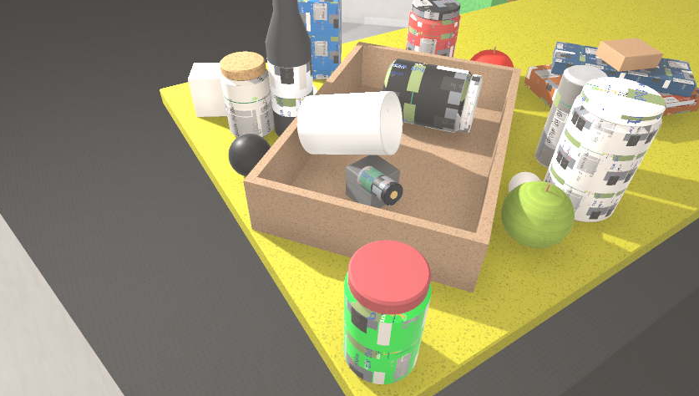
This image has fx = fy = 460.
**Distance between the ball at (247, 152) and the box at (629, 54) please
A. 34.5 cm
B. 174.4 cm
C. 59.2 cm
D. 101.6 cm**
C

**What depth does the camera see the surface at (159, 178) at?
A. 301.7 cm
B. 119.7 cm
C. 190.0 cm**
C

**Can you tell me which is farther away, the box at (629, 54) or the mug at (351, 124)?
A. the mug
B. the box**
B

